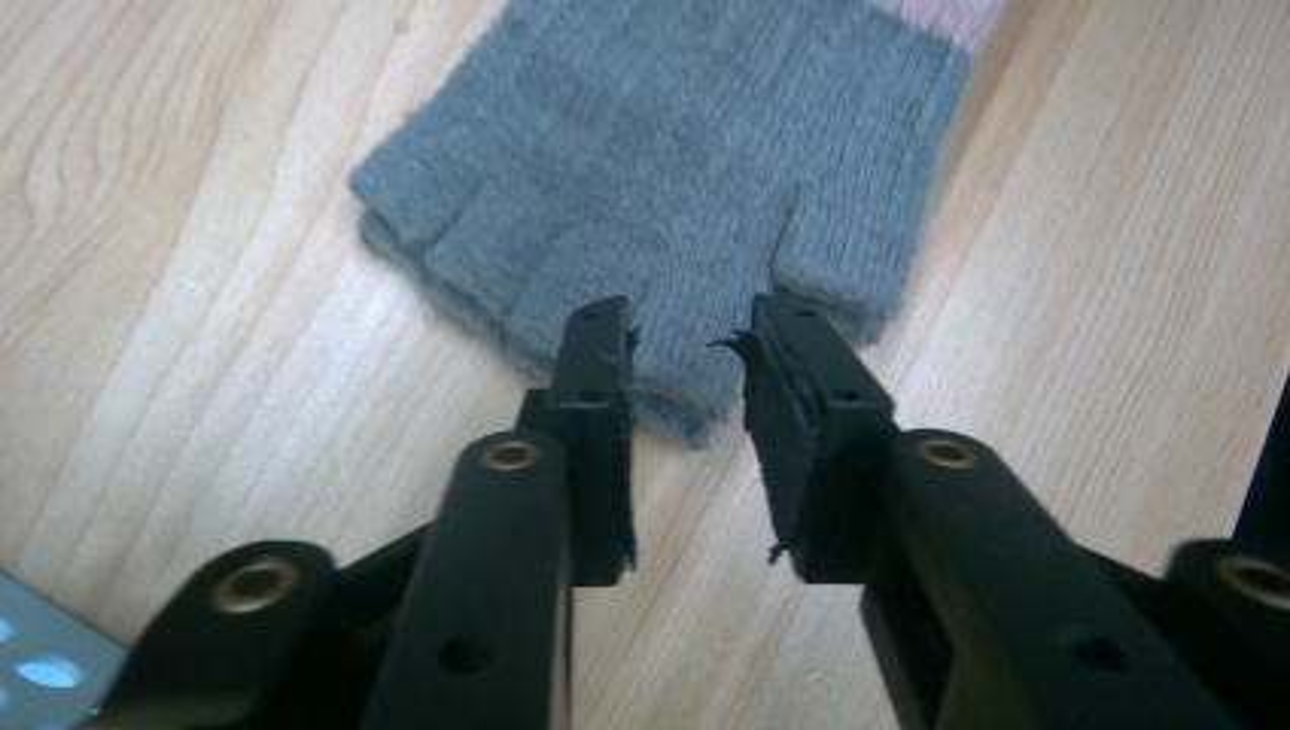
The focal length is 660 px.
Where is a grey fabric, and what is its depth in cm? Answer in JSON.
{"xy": [664, 150], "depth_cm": 15.5}
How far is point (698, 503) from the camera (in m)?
0.15
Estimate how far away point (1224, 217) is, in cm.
16.7
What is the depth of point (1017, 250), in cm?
16.2
